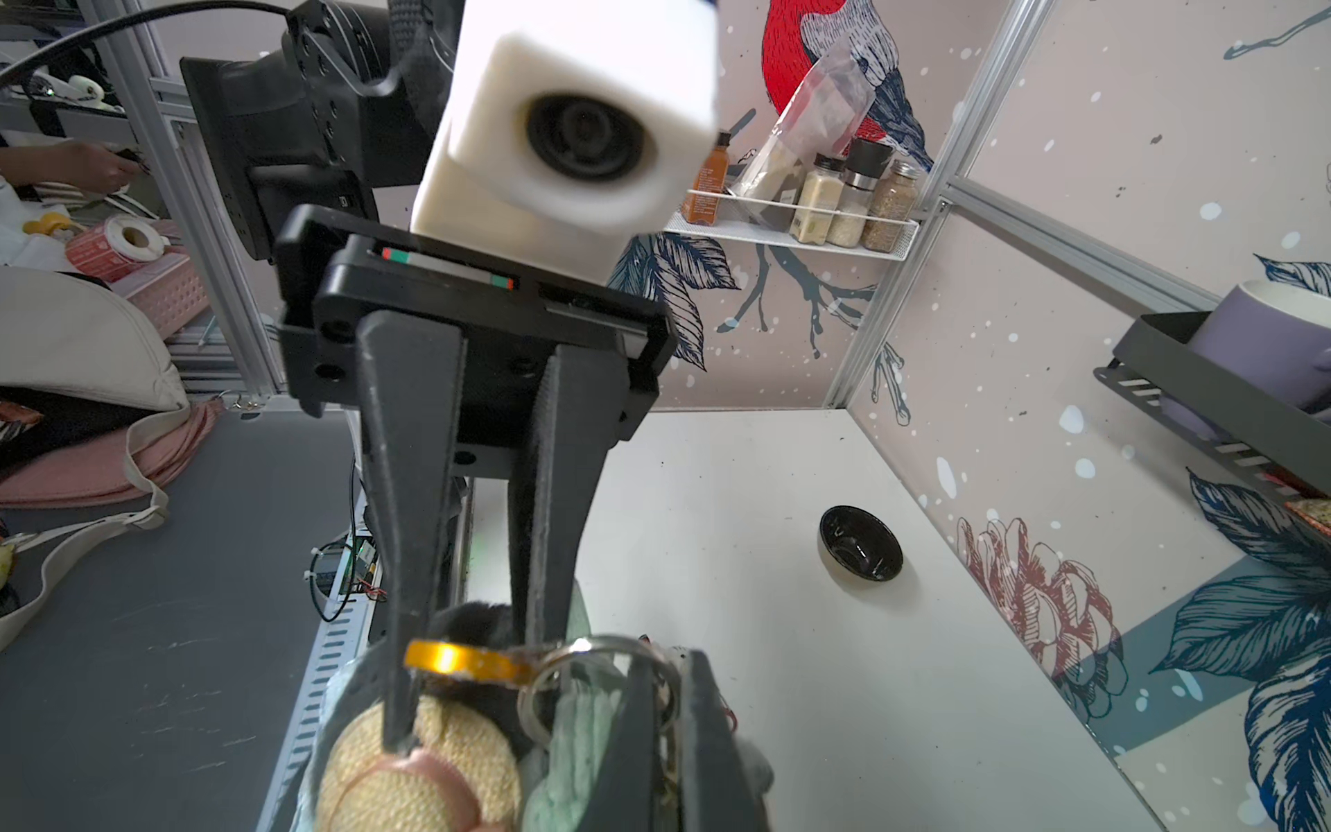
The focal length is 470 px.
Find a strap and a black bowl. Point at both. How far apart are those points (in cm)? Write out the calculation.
Strap: at (154, 426), depth ≈ 57.2 cm
Black bowl: at (857, 541), depth ≈ 67.0 cm
Offset across the image ≈ 91.5 cm
Depth offset = 67.0 − 57.2 = 9.8 cm
Total distance = √(offset across the image² + depth offset²) = √(91.5² + 9.8²) = 92.0 cm
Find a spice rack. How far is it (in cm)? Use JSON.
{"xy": [732, 227], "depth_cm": 64.8}
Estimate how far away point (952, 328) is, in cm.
78.4
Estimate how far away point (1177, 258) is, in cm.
51.7
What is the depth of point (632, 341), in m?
0.149
